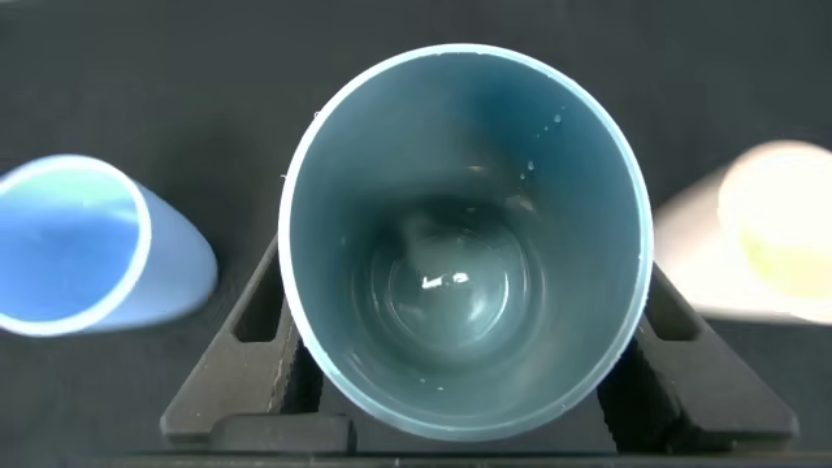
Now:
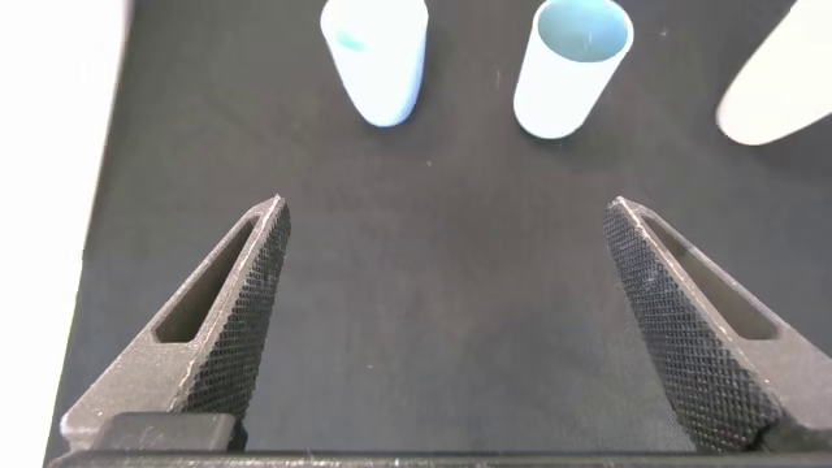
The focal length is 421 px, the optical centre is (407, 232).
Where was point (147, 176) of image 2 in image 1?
out of view
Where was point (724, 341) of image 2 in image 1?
on the gripper
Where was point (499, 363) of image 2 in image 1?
out of view
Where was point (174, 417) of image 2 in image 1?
on the gripper
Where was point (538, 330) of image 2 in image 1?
out of view
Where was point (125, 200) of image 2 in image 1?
out of view
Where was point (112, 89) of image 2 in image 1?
out of view
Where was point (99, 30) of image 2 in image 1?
out of view
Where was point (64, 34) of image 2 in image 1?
out of view
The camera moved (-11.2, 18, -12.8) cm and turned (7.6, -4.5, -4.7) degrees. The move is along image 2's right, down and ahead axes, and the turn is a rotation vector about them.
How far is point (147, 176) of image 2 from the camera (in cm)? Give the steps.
In image 1: out of view, so can't triangulate
Depth ≈ 39.7 cm
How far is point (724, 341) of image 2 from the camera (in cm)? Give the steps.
In image 1: it moves with the camera, so can't triangulate
Depth ≈ 7.5 cm
